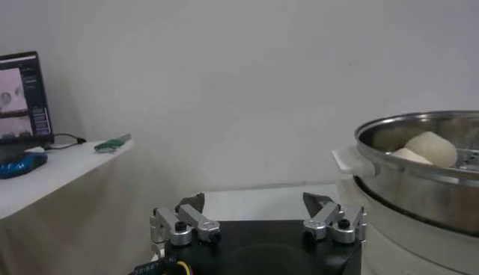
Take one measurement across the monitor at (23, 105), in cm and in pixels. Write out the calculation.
Actual size: about 24.8 cm
Opposite edges: (19, 53), (26, 143)
Size in the image = sqrt((26 - 19)^2 + (143 - 53)^2) = 90 px
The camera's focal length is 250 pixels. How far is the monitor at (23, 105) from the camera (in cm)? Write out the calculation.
Depth = focal length * actual size / size in the image = 250 * 24.8 / 90 = 68.9 cm
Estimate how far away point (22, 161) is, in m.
0.461
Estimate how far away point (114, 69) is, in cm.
70.8
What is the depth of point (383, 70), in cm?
61.0
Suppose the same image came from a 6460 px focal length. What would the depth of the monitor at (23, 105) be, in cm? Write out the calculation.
Depth = focal length * actual size / size in the image = 6460 * 24.8 / 90 = 1780.1 cm
